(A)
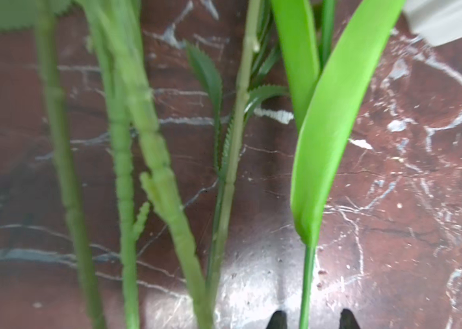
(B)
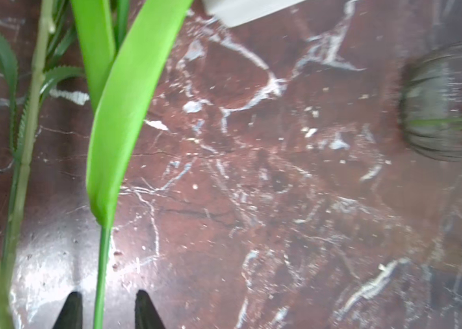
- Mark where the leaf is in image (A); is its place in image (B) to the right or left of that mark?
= left
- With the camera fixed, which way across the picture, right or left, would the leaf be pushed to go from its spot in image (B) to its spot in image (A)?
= right
